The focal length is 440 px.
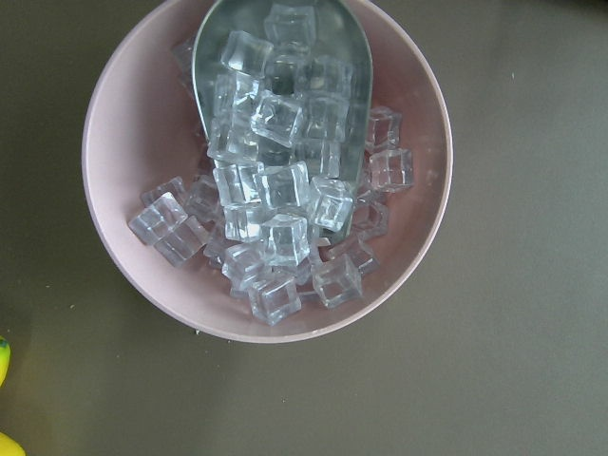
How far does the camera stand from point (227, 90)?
0.811ft

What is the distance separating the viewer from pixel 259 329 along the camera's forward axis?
24.9cm

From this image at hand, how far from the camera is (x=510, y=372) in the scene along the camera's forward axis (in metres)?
0.332

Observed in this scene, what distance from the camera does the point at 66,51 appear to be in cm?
33.8

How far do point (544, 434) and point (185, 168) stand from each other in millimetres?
334

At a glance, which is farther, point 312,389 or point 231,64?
point 312,389

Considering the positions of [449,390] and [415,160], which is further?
[449,390]

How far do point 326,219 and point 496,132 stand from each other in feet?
0.561

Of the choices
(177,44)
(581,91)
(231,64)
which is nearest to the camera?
(231,64)

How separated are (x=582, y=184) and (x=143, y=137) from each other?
0.316 m

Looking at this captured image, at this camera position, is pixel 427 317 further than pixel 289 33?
Yes

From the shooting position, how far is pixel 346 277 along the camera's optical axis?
0.256 m

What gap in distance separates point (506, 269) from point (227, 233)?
213 millimetres

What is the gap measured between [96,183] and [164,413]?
7.63 inches

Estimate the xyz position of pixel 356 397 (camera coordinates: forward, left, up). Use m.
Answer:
(0.336, -0.039, -0.131)

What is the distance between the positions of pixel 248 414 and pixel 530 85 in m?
0.329

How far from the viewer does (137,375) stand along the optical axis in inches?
13.38

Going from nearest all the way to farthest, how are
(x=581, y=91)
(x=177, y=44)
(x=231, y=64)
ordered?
(x=231, y=64), (x=177, y=44), (x=581, y=91)

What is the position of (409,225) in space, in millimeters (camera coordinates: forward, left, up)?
(266, -63, 1)

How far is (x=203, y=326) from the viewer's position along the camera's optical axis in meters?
0.240

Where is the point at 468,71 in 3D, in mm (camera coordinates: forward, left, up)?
(329, -123, 116)

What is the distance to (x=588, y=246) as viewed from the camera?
1.079 feet

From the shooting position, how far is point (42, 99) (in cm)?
33.9
